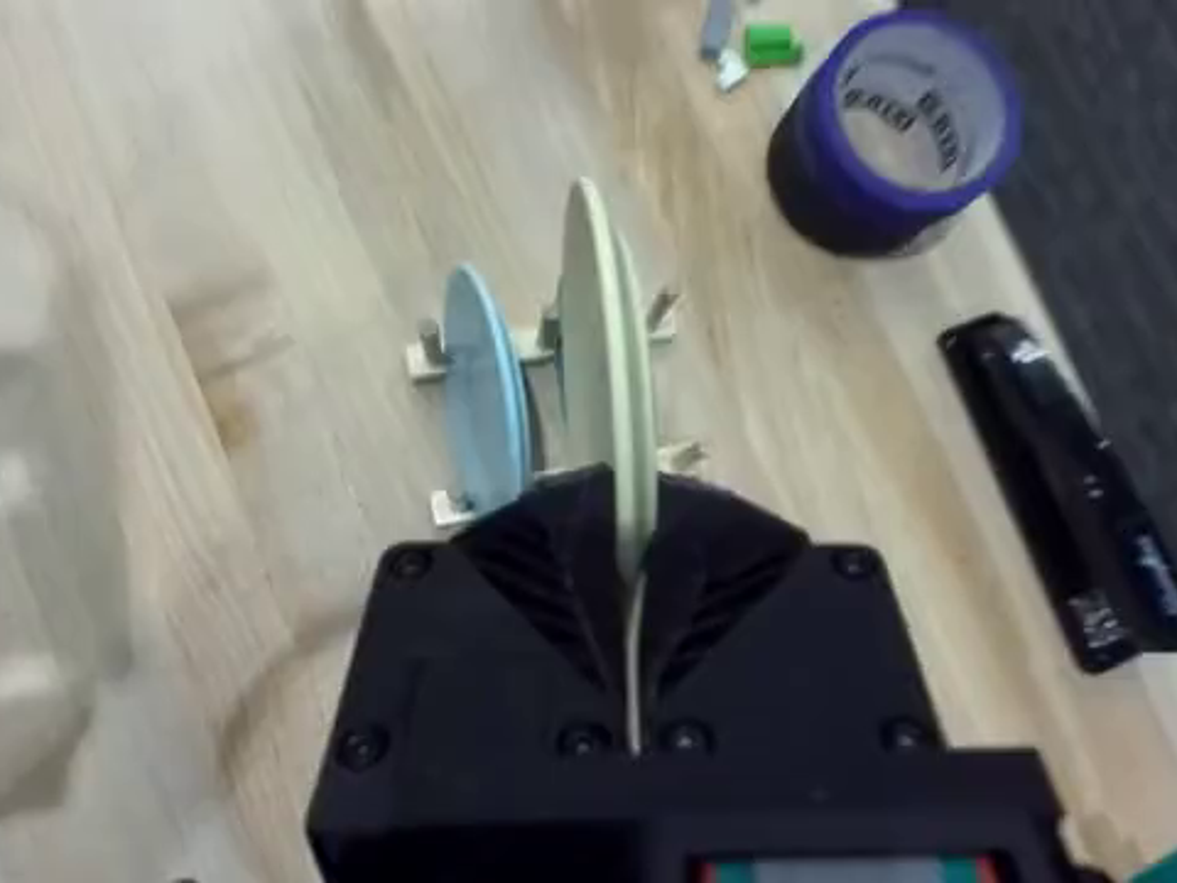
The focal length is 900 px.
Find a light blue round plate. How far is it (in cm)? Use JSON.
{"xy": [481, 388], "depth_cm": 34.8}
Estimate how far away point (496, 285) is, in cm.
43.2
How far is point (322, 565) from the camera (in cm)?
40.0
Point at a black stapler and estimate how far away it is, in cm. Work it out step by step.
Pixel: (1055, 491)
Opposite edges: (998, 315), (1144, 653)
Size in pixels = √((1144 - 998)² + (653 - 315)²) = 368 px
True size ≈ 16.9 cm
Distance = focal length × true size / size in pixels = 900 × 16.9 / 368 = 41.3 cm
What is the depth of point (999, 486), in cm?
45.4
